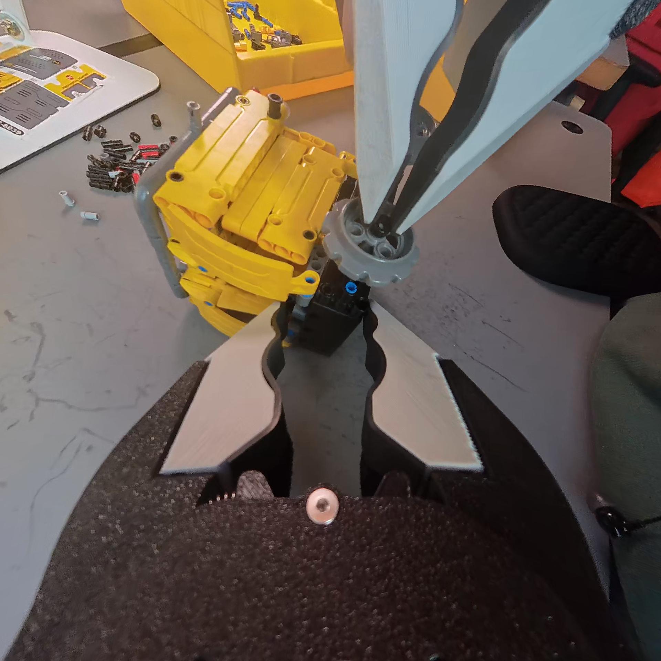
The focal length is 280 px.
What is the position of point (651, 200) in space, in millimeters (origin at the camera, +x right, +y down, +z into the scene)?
(1986, -805, 1714)

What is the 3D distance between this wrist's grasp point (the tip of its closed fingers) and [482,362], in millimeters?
130

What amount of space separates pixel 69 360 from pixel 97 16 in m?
0.485

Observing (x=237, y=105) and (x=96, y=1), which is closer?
(x=237, y=105)

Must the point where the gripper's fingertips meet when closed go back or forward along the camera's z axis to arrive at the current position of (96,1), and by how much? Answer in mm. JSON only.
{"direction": "forward", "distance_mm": 219}

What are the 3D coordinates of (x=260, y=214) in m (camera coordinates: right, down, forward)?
(-0.030, -0.049, 0.119)

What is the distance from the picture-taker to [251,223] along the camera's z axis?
11.6 cm

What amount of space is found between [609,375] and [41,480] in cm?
35.2

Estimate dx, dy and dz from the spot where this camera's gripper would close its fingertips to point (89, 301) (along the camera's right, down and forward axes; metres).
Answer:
(-0.154, -0.004, 0.025)

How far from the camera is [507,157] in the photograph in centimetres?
35.7

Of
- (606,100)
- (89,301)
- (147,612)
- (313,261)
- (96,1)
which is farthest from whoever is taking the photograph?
(606,100)

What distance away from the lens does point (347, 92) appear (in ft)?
1.211

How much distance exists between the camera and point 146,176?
0.105 m

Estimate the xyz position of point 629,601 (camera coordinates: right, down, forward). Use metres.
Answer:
(0.153, 0.138, 0.142)

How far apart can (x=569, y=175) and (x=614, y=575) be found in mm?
426

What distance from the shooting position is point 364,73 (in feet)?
0.227

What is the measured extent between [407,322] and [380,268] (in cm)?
12.1

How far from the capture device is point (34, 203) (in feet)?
0.675

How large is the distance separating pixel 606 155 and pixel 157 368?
24.86 inches

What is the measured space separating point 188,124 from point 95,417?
0.289 metres

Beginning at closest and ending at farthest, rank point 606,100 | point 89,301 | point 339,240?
point 339,240, point 89,301, point 606,100

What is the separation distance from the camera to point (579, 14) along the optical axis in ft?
0.199

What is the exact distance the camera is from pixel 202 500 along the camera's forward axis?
57 millimetres

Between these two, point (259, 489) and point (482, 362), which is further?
point (482, 362)

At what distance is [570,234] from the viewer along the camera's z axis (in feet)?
0.869

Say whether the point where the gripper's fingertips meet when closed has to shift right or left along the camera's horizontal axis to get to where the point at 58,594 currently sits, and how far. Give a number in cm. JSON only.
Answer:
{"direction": "left", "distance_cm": 4.4}

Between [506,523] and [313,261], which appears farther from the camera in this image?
[313,261]
